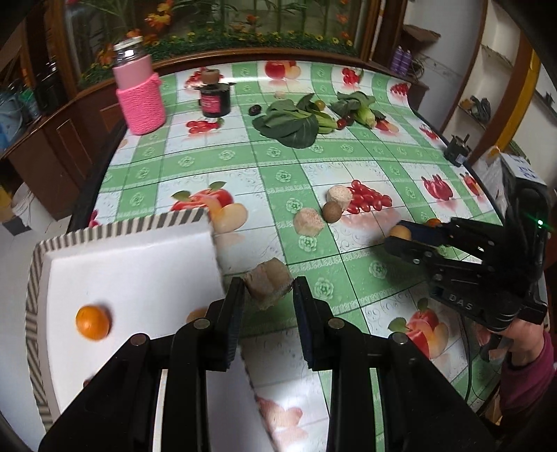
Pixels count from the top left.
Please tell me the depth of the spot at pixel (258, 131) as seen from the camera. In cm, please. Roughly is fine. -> 33 centimeters
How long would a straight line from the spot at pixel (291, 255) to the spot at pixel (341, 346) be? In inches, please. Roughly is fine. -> 6 inches
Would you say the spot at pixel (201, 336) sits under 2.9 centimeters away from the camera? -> no
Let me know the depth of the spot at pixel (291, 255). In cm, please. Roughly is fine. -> 21 centimeters
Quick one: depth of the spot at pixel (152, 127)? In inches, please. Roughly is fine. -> 13 inches
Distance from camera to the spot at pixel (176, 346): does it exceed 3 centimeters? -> yes
